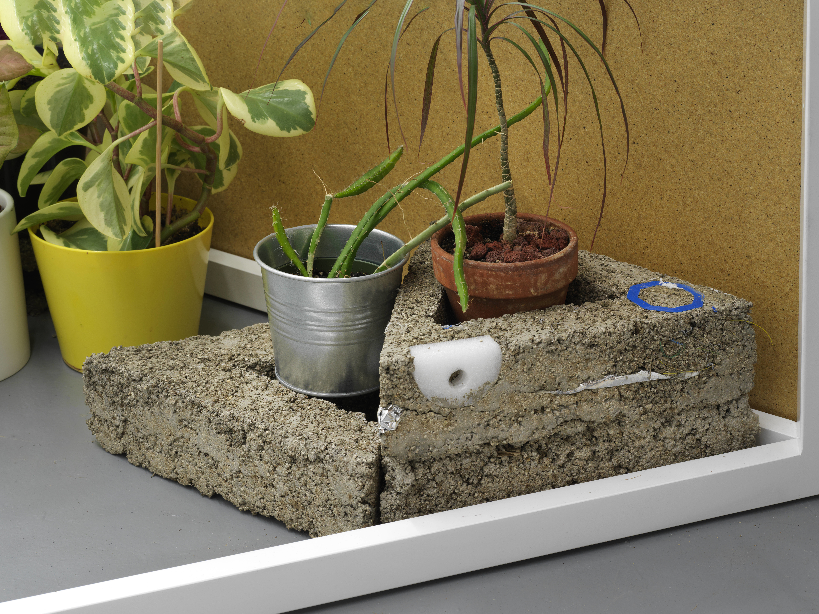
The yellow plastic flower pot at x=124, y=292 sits 1.07 m from the camera.
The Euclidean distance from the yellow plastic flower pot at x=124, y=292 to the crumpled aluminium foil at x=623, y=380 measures 0.50 m.
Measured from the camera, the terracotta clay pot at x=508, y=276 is 0.88 m away.
